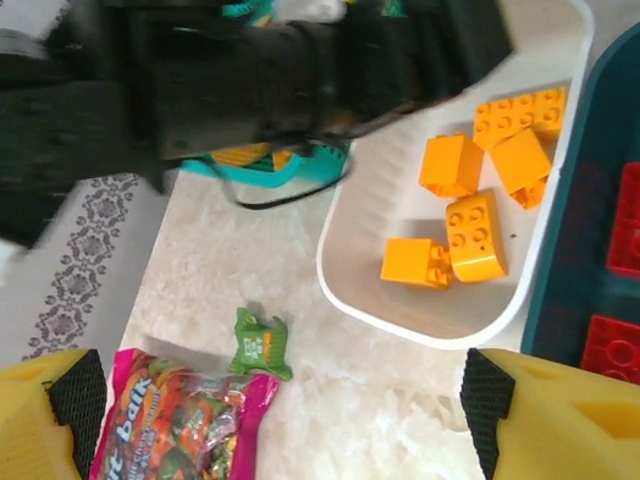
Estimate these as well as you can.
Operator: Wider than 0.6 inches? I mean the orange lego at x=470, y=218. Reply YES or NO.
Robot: YES
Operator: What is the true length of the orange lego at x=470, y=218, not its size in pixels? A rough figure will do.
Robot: 2 inches
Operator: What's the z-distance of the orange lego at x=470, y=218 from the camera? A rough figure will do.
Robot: 13 inches
